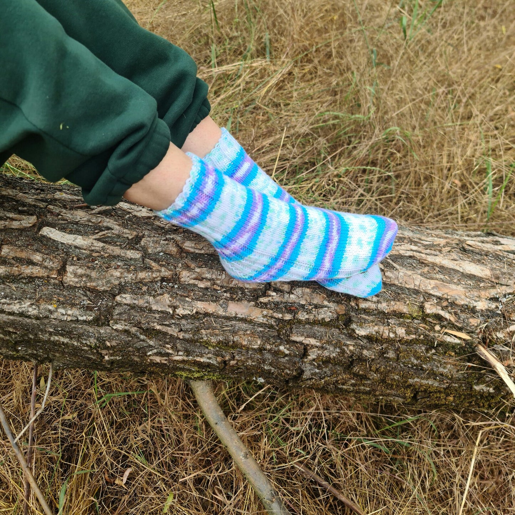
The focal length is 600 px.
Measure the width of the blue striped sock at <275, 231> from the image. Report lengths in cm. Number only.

9.7

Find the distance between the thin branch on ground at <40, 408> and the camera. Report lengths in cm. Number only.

77.3

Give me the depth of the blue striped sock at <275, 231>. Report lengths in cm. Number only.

71.4

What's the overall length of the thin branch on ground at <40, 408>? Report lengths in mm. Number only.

104

